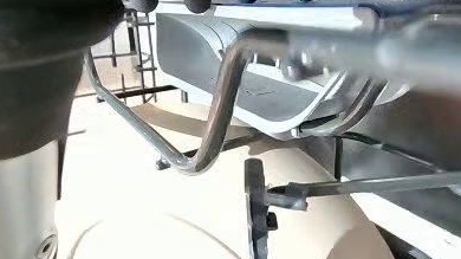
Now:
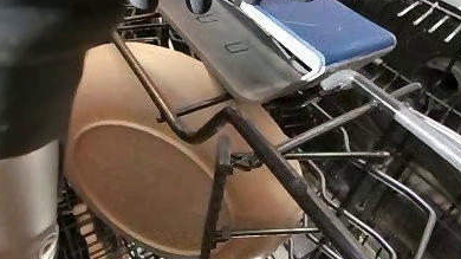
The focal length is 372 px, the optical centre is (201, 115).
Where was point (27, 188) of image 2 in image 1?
on the gripper
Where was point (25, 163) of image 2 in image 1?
on the gripper
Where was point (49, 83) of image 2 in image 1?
on the gripper
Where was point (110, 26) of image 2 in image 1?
on the gripper
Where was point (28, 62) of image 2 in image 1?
on the gripper
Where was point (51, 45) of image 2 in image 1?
on the gripper
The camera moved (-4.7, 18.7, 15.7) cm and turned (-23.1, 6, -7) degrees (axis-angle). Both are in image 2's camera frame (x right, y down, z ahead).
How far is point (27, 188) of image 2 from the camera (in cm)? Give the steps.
Match in image 1: it moves with the camera, so can't triangulate
Depth by eye ~ 8.0 cm
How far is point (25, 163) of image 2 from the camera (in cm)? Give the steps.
Match in image 1: it moves with the camera, so can't triangulate
Depth by eye ~ 7.6 cm
